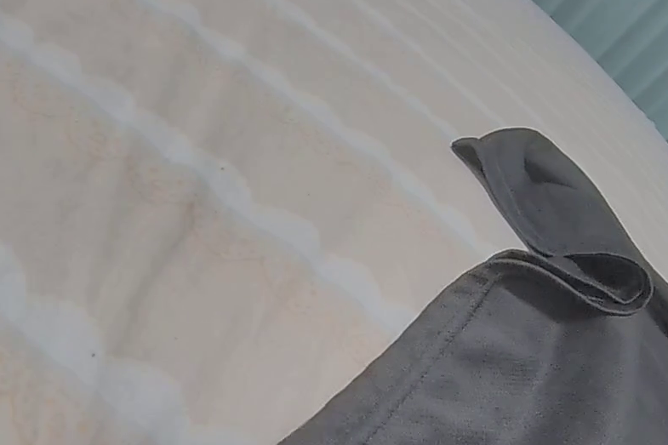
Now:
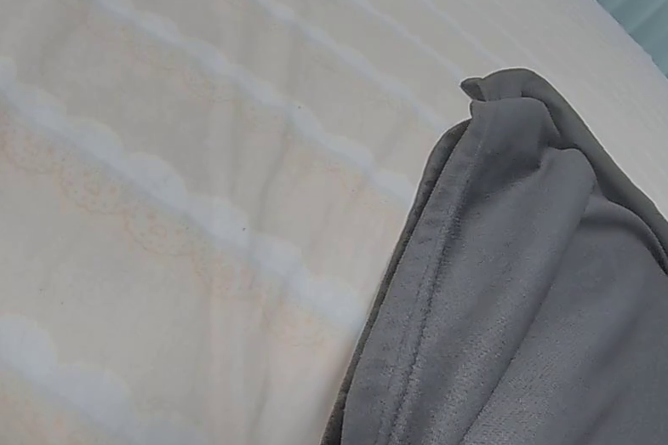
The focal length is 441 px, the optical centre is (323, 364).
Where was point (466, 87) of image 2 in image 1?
[459, 149]
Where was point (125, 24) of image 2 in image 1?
[14, 59]
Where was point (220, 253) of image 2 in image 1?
[55, 392]
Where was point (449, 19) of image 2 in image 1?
[443, 70]
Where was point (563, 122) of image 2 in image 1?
[573, 194]
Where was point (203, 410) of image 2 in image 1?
out of view
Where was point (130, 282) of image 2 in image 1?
out of view
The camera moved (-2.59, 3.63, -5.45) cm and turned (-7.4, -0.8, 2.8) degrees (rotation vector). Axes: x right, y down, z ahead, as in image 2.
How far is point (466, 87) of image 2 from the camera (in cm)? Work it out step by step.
Match in image 1: (459, 149)
Lens distortion: too large to triangulate
Depth ≈ 26.3 cm
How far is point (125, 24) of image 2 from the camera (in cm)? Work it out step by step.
Match in image 1: (14, 59)
Lens distortion: too large to triangulate
Depth ≈ 16.1 cm
